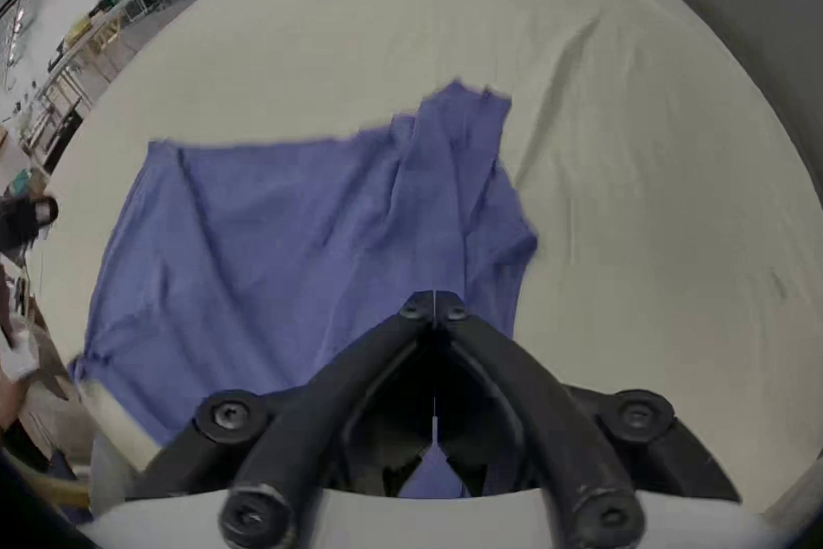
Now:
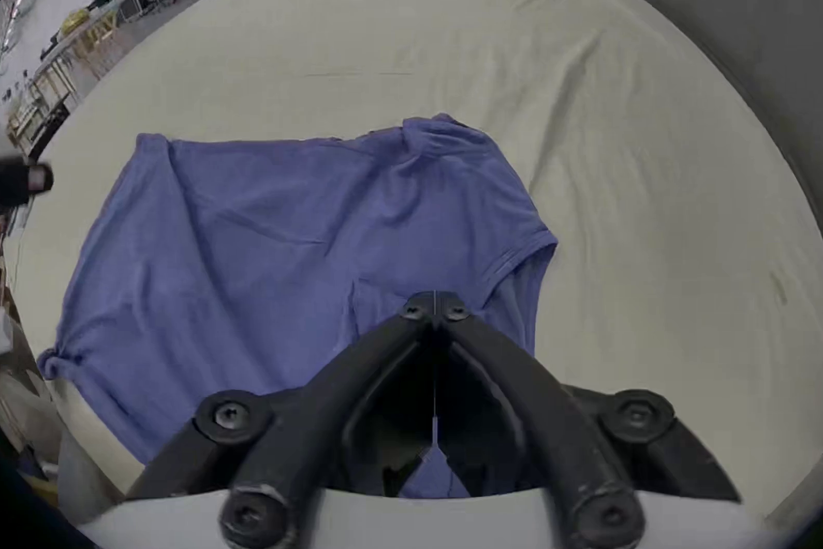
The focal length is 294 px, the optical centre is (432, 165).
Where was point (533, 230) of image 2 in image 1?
[521, 218]
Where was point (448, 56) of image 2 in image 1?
[444, 41]
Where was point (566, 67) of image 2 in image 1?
[564, 48]
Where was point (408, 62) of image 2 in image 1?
[404, 51]
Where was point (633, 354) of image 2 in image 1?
[617, 342]
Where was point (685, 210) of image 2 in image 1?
[682, 195]
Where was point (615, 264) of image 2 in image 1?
[603, 252]
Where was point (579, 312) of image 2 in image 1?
[565, 298]
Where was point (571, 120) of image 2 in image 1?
[567, 103]
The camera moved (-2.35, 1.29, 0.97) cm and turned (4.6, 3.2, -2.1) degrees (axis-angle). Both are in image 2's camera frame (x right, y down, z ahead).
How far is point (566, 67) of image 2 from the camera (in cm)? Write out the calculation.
Match in image 1: (564, 48)
Lens distortion: too large to triangulate
Depth by eye ≈ 40.4 cm
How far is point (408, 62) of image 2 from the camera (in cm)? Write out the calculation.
Match in image 1: (404, 51)
Lens distortion: small
Corrected for the turn = (404, 51) rotated by (-4.6, -3.2, 2.1) degrees = (392, 76)
Shift in x = 392 - 408 = -16 px
Pixels from centre = 392 - 432 = -40 px
Depth = (focal length · move right - pixels from centre · move ahead) / shift = (294 · (-2.35) - (-40) · 0.97) / (-16) = (-690.9 - (-38.8)) / (-16) = -652.1 / (-16) = 40.8 cm
